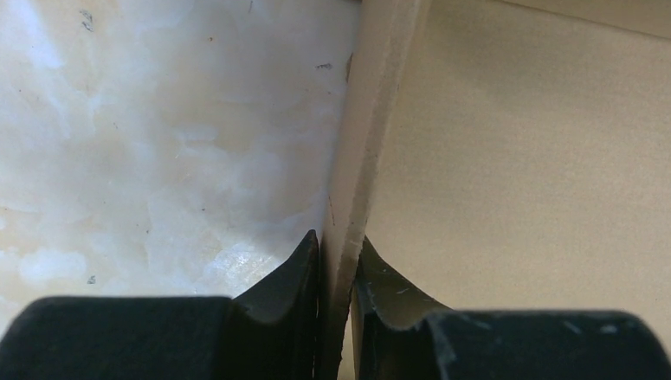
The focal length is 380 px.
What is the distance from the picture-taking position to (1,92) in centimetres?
13.3

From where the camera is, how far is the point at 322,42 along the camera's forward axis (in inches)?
5.50

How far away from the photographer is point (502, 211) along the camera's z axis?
0.166m

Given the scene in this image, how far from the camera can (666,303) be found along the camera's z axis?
0.189m

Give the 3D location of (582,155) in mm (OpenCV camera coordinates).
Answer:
(108, -15, 162)

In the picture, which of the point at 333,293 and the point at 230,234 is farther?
the point at 230,234

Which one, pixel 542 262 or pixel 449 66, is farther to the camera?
pixel 542 262

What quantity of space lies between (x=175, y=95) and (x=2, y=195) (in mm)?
78

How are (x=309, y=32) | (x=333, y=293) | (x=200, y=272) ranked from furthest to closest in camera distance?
(x=200, y=272) → (x=309, y=32) → (x=333, y=293)

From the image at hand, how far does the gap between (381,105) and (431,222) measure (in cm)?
9.1

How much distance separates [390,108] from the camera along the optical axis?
87 millimetres

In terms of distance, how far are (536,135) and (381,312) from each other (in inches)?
4.87

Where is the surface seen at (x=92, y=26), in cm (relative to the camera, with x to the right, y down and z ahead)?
(-8.6, -5.8, 13.0)

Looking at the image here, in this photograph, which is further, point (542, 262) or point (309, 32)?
point (542, 262)

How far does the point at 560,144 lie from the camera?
160 mm

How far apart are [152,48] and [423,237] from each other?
0.131 meters

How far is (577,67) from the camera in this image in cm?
15.0

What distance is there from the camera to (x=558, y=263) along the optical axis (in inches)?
6.96

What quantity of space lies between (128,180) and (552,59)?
17.5cm

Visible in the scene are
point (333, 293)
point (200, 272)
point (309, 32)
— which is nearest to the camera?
point (333, 293)

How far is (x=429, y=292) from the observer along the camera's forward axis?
17.4 centimetres

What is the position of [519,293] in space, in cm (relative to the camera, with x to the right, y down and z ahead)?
(8.9, 5.0, 18.0)

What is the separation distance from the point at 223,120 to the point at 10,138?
3.07 inches
